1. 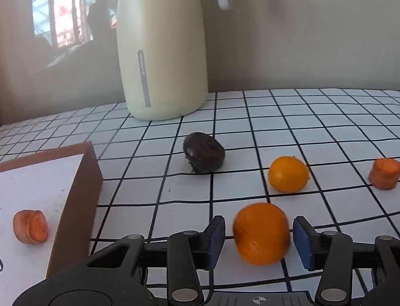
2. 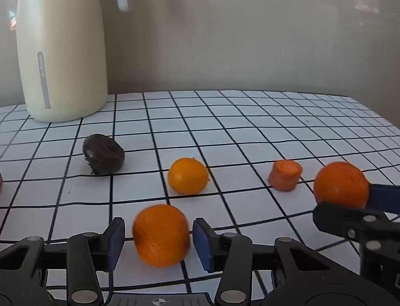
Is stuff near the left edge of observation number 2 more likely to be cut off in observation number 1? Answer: no
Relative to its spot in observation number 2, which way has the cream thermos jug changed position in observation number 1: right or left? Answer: right
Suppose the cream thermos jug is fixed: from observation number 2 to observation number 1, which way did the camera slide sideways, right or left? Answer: left
